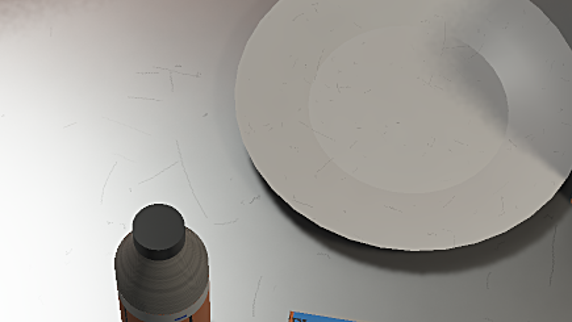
For this image, determine the depth of the surface at (376, 267). Give it in m.
1.108m
Guess how far the plate near (410, 103) is from the lens. Give it in m.
1.170m
what depth is the surface at (537, 72) at
Give it in m.
1.176m
